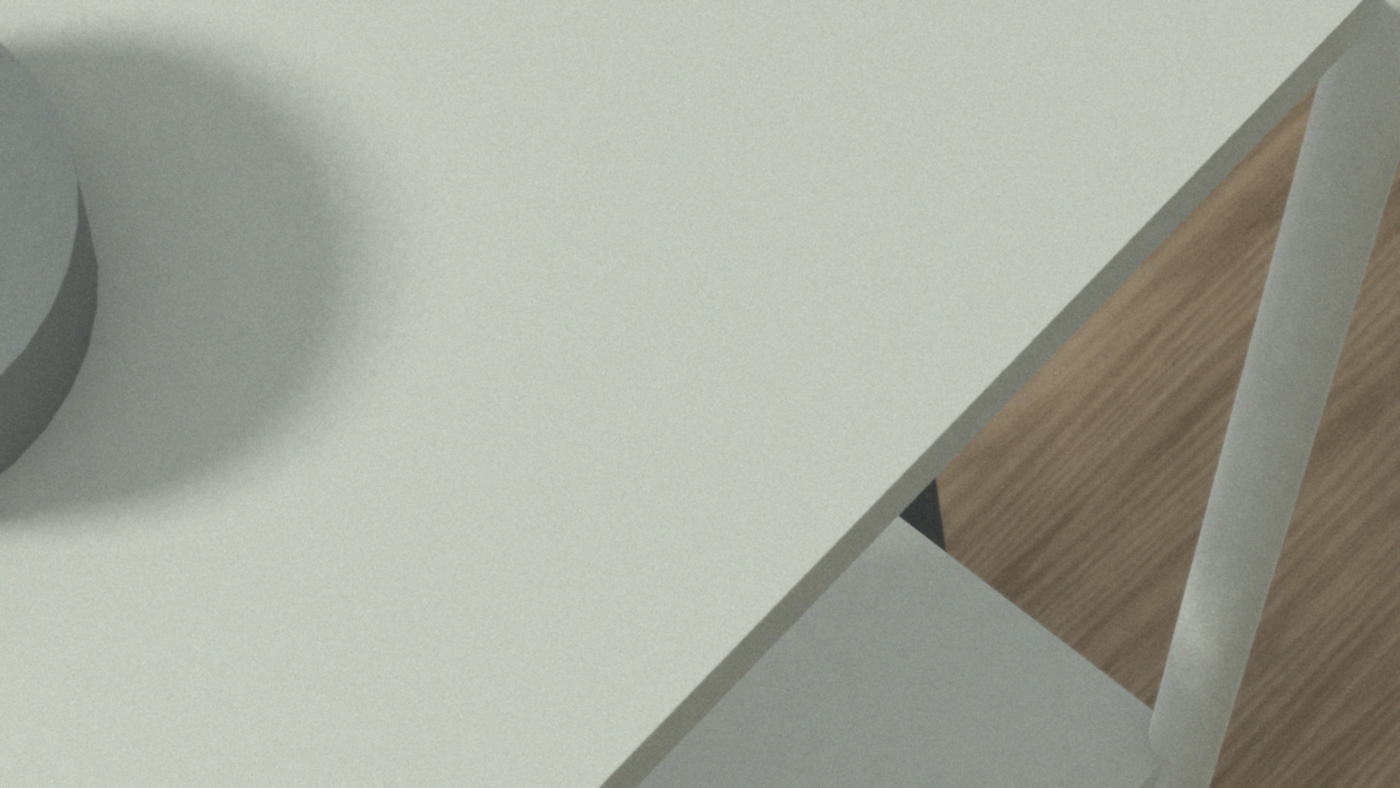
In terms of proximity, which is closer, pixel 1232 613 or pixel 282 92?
pixel 282 92

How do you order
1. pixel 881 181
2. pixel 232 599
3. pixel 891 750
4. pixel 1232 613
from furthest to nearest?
pixel 891 750
pixel 1232 613
pixel 881 181
pixel 232 599

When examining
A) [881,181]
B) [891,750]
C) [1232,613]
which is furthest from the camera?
[891,750]

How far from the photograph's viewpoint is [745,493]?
18.50 inches

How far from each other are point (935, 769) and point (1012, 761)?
0.57 inches

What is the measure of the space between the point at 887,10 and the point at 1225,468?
0.150 metres

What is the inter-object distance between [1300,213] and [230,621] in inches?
7.08

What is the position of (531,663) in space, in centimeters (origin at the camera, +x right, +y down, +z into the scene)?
(-2.0, 3.2, 45.8)

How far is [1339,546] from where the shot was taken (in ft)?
4.285

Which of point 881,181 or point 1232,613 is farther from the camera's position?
point 1232,613

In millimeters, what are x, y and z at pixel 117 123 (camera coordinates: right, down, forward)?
(-74, -34, 495)

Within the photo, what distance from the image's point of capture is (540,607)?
1.516 ft

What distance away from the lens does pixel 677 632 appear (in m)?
0.461

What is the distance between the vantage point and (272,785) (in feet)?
1.478

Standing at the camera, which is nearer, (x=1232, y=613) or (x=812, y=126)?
(x=812, y=126)

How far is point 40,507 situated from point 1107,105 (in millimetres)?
144

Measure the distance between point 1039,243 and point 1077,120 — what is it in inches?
0.76

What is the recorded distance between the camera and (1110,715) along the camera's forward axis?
0.725 m

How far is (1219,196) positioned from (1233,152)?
88.0 cm

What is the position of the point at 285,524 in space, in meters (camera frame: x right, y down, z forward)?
(-0.050, 0.016, 0.467)

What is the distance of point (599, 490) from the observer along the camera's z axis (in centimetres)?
47.0

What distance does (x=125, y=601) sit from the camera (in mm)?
462

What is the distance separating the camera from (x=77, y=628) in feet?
1.510
